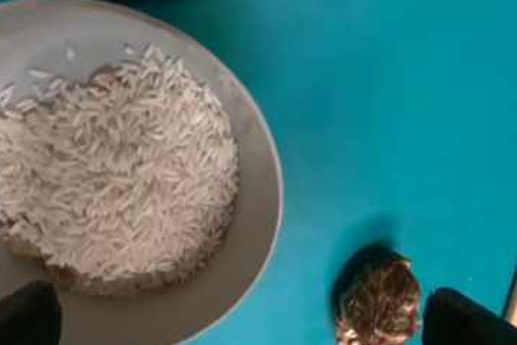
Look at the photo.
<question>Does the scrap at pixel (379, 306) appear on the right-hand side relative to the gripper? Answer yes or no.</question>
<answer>Yes</answer>
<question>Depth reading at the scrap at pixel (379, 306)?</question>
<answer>0.190 m</answer>
